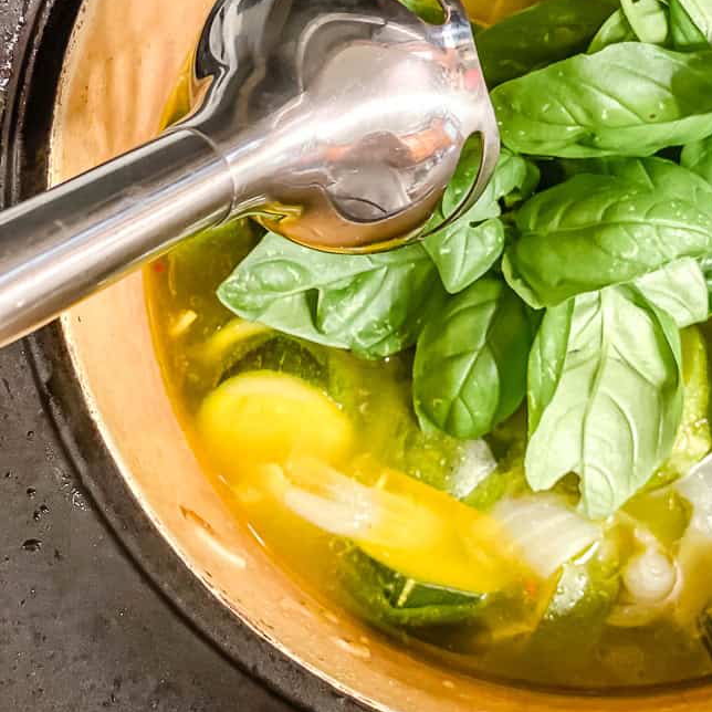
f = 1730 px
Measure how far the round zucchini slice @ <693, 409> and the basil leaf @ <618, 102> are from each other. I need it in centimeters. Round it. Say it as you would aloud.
Nine centimetres.

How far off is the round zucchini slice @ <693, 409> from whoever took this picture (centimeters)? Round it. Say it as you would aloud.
Forty centimetres.

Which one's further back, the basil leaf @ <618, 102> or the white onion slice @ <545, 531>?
The white onion slice.

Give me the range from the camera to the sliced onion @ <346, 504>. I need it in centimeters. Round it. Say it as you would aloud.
Forty centimetres.

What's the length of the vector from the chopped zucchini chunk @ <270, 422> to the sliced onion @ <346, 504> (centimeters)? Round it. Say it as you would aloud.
Three centimetres.

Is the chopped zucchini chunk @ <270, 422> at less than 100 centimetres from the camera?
Yes.

